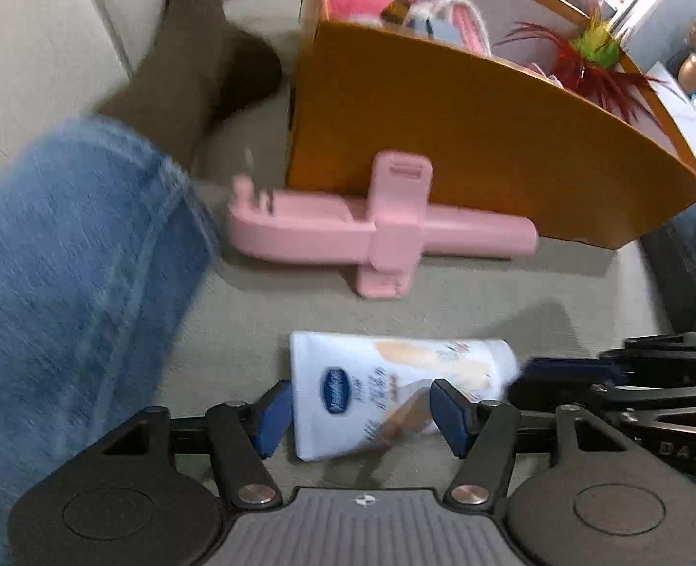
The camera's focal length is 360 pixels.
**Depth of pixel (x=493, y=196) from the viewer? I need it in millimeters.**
167 mm.

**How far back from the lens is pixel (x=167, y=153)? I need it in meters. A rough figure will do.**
That's 0.16 m.

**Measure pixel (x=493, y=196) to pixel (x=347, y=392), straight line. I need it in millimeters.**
Roughly 116 mm.

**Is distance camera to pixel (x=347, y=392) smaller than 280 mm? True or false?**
True

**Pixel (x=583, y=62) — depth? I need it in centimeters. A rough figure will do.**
About 22 cm.

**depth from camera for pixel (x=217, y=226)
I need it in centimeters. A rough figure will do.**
Close to 18 cm.

